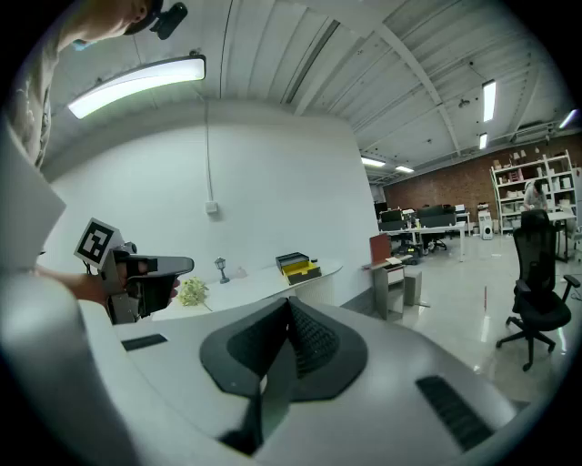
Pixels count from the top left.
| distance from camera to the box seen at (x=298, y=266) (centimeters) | 92 |
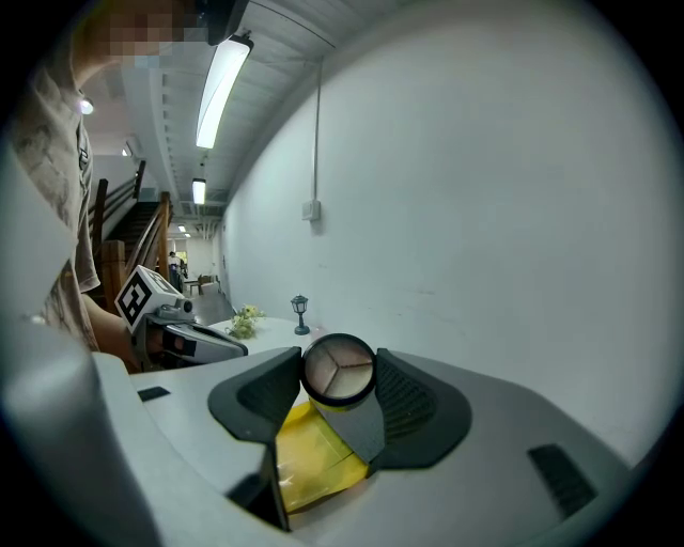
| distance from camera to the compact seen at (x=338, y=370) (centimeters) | 10 |
